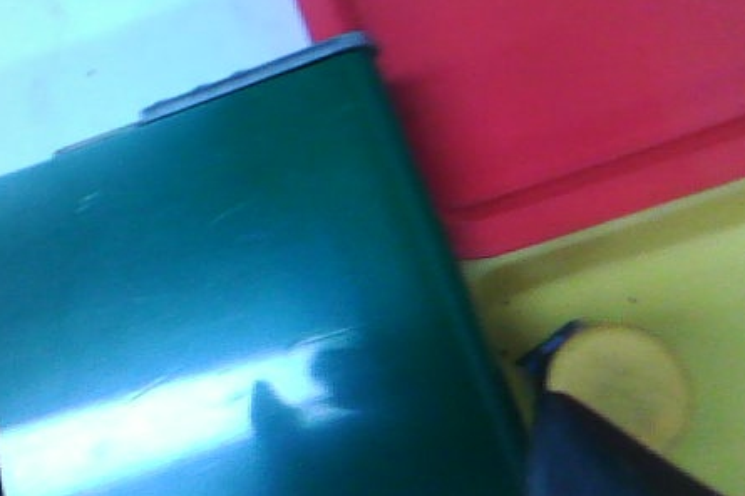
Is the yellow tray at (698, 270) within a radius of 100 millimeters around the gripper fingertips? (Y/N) N
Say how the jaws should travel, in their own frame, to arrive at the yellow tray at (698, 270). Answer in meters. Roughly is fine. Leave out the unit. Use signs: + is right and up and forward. (0.16, -0.05, 0.18)
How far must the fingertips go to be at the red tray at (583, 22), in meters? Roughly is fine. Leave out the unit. 0.27
